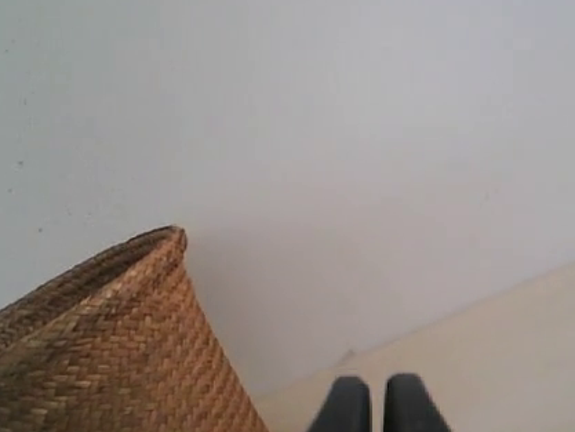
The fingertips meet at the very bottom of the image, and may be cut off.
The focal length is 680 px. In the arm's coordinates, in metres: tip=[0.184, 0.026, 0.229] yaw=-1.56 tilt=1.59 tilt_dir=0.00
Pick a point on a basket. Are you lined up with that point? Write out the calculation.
Basket: pixel (91, 423)
Spot straight below the gripper: below the picture
Gap right in the picture ≈ -0.269 m
Gap up in the picture ≈ 0.305 m
Picture right, in the arm's axes = (cos(yaw), sin(yaw)) = (cos(-1.56), sin(-1.56)) = (0.011, -1.000)
Picture up, in the arm's axes = (-sin(yaw), cos(yaw)) = (1.000, 0.011)
Move = gap right * picture right + gap up * picture up = -0.269 * (0.011, -1.000) + 0.305 * (1.000, 0.011) = (0.302, 0.272) m
Goal = tip + move = (0.184, 0.026) + (0.302, 0.272) = (0.486, 0.298) m
Length of the move = sqrt(0.302^2 + 0.272^2) = 0.406 m
Lined up (within 0.02 m)? 0.406 >= 0.02, so no
